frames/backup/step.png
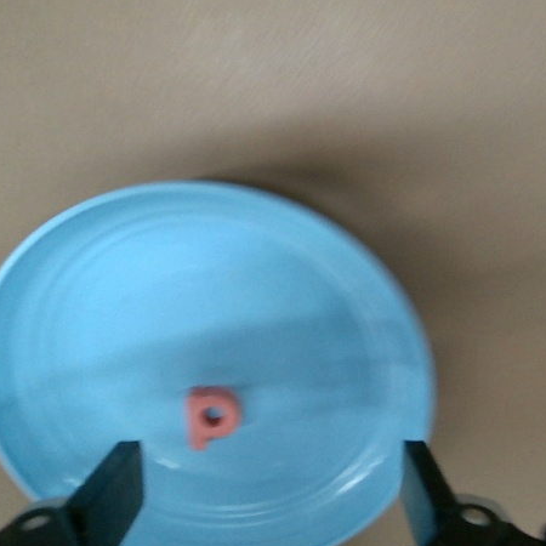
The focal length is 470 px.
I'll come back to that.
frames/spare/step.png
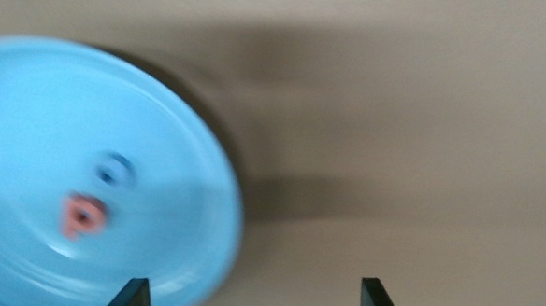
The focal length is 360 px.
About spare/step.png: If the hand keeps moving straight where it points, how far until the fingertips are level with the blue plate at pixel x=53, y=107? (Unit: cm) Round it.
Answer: 5
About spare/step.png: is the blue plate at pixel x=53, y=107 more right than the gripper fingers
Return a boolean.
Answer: false
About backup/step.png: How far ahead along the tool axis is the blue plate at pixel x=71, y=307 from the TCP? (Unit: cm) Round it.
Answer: 5
